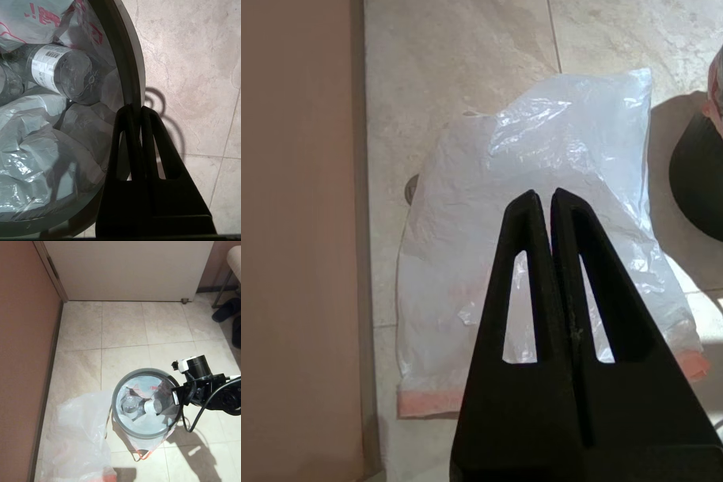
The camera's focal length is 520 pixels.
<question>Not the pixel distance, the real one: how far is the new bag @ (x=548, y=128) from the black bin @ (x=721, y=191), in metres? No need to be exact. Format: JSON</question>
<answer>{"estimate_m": 0.24}</answer>
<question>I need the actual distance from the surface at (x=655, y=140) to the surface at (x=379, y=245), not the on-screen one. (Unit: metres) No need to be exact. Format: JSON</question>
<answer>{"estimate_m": 0.43}</answer>
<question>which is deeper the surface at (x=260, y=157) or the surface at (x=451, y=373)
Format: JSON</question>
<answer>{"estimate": "surface at (x=451, y=373)"}</answer>
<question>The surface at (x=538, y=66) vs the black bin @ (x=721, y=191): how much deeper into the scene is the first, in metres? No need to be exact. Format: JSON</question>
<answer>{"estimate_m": 0.18}</answer>
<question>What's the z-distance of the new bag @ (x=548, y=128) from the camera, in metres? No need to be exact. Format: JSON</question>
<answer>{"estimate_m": 0.55}</answer>
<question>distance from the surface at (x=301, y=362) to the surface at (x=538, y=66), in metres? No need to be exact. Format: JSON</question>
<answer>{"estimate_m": 0.58}</answer>
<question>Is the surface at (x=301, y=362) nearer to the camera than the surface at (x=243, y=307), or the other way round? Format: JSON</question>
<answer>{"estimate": "surface at (x=243, y=307)"}</answer>
